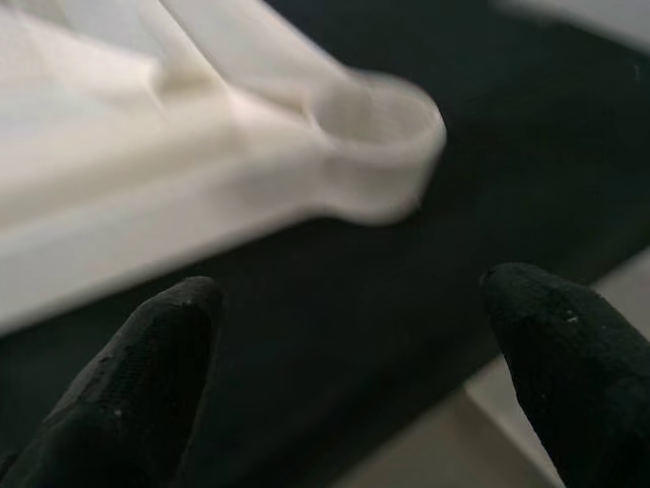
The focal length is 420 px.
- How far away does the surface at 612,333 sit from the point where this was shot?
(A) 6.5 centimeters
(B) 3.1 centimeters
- A
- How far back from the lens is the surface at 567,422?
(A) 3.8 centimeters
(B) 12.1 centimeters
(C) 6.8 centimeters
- C
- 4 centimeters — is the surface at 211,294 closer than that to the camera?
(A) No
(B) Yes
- A
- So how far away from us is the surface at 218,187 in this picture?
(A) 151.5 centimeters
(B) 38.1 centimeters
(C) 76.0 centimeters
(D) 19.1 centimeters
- D
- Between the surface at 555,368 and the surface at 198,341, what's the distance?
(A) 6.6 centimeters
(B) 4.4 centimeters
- A
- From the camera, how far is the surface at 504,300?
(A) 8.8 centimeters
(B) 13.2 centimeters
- A
